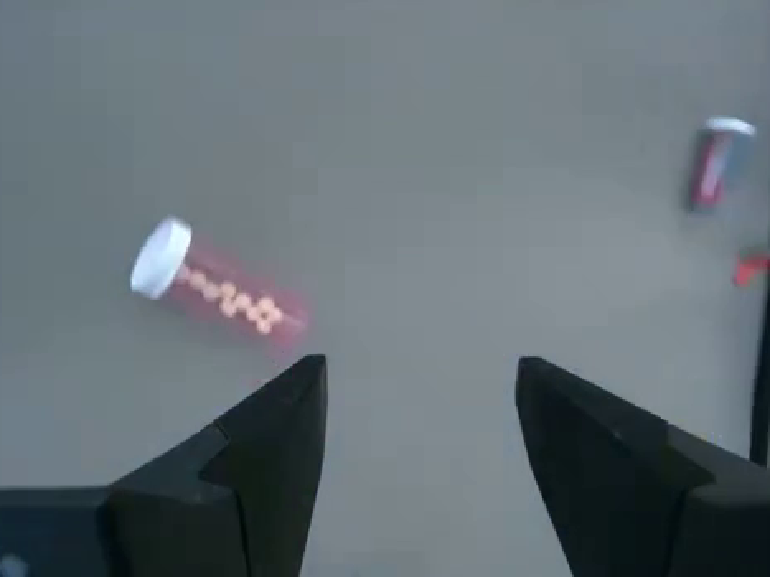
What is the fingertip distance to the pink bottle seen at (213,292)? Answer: 121 millimetres.
